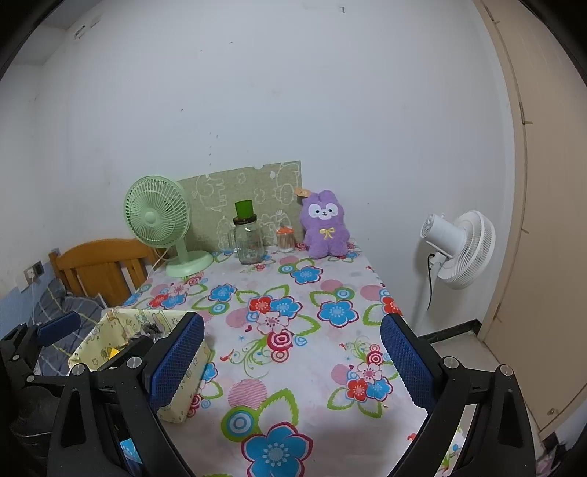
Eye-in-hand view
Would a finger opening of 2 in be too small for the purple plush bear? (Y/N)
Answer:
Y
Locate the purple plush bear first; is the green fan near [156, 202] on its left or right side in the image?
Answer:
left
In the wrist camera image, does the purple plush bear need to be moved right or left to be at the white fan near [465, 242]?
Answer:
right
